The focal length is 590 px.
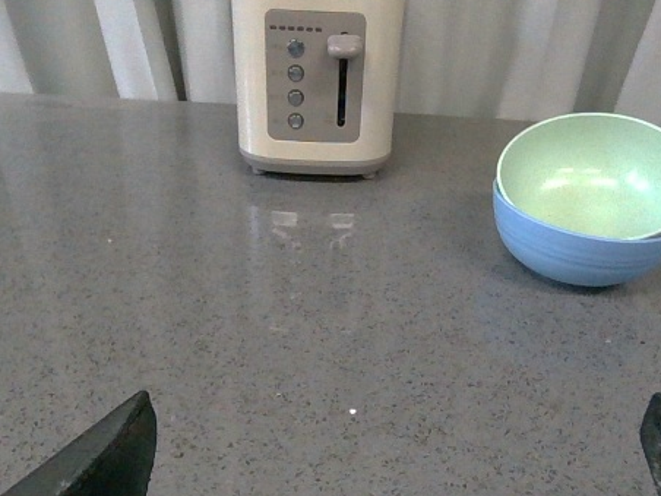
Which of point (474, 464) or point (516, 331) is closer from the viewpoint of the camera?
point (474, 464)

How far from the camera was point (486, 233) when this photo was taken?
0.49 meters

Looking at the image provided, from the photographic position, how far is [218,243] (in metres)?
0.46

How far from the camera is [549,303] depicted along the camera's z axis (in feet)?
1.30

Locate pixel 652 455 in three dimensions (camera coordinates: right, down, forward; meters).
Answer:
(0.054, 0.035, 0.094)

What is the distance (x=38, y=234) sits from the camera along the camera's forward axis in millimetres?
465

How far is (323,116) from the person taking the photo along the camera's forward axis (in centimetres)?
53.2

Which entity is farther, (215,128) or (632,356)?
(215,128)

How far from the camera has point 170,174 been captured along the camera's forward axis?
58.3cm

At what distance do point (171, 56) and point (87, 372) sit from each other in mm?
591

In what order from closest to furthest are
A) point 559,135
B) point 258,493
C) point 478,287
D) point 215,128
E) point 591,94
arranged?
point 258,493 → point 478,287 → point 559,135 → point 215,128 → point 591,94

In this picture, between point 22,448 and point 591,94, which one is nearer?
point 22,448

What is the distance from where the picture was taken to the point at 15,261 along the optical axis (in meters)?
0.43

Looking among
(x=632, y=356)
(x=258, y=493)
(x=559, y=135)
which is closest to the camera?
(x=258, y=493)

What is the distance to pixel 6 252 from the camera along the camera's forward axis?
17.32 inches

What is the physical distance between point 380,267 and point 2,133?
1.648 ft

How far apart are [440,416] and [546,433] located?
5.4 cm

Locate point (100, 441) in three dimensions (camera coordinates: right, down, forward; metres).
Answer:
(-0.033, 0.028, 0.082)

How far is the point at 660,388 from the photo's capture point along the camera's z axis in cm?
32.4

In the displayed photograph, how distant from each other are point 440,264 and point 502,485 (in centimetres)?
20.2

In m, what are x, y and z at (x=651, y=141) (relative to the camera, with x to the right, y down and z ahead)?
(0.231, -0.077, 0.420)

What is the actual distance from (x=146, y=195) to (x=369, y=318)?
26.9cm

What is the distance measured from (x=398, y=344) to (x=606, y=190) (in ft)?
0.74
